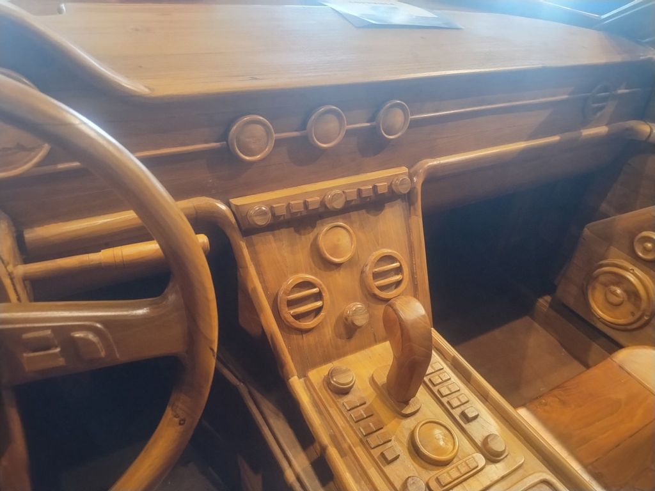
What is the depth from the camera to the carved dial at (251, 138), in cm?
53.5
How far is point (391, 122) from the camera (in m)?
0.62
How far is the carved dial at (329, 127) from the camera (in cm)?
58.0
